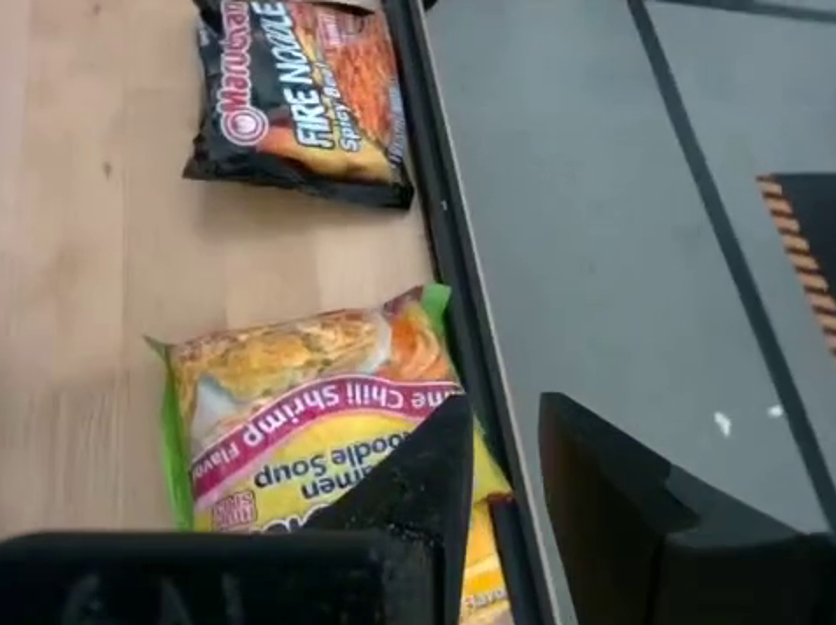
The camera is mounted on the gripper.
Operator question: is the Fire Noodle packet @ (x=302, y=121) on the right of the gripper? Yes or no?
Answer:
No
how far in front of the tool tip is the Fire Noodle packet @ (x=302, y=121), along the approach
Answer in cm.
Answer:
Approx. 22 cm
